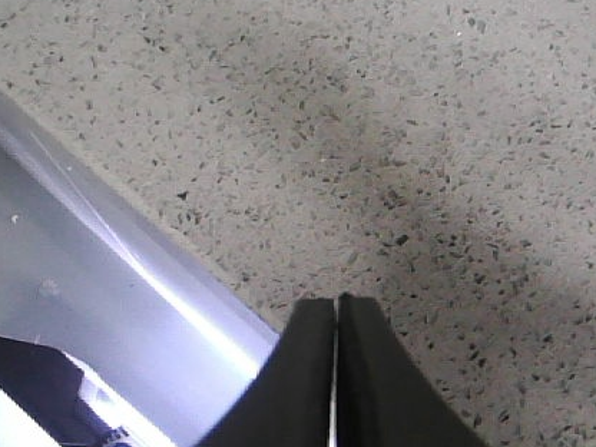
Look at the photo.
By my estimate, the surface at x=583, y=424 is nineteen centimetres from the camera.
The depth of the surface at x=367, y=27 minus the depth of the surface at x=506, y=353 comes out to four centimetres.
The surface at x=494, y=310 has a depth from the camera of twenty centimetres.
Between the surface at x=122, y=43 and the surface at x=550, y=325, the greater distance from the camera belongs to the surface at x=122, y=43.
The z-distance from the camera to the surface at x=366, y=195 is twenty-one centimetres.
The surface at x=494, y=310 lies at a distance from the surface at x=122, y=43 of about fourteen centimetres.
